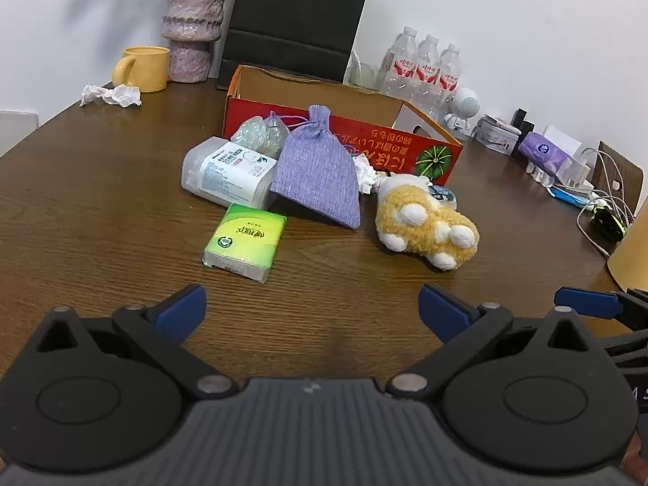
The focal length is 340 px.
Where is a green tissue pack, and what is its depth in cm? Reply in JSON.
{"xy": [243, 244], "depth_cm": 24.2}
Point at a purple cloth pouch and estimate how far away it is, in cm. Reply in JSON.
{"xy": [315, 174], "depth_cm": 31.7}
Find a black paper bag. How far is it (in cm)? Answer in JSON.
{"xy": [298, 6], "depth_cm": 57.7}
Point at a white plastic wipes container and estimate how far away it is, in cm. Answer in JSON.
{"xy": [221, 172], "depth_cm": 28.5}
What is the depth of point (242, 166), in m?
0.29
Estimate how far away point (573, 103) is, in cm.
83.9
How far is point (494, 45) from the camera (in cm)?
74.0
